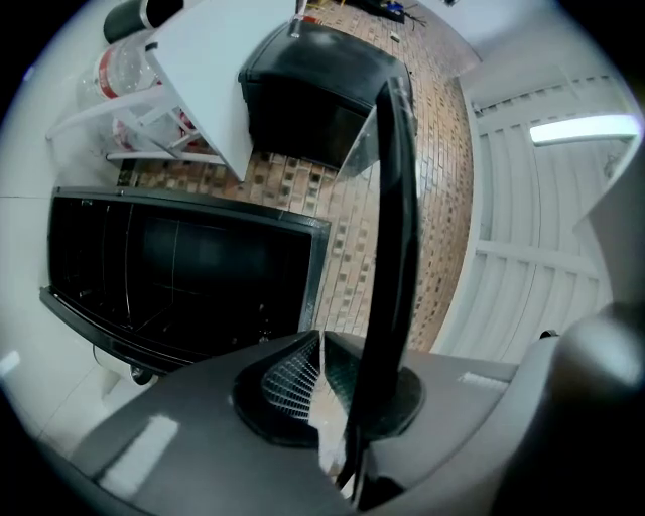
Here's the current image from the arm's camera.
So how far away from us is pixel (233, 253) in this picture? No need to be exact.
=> ~534 millimetres
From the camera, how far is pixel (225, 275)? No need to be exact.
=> ~535 millimetres
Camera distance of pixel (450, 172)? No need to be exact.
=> ~911 millimetres
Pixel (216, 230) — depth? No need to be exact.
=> ~503 millimetres
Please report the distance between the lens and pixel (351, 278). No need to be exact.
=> ~796 millimetres
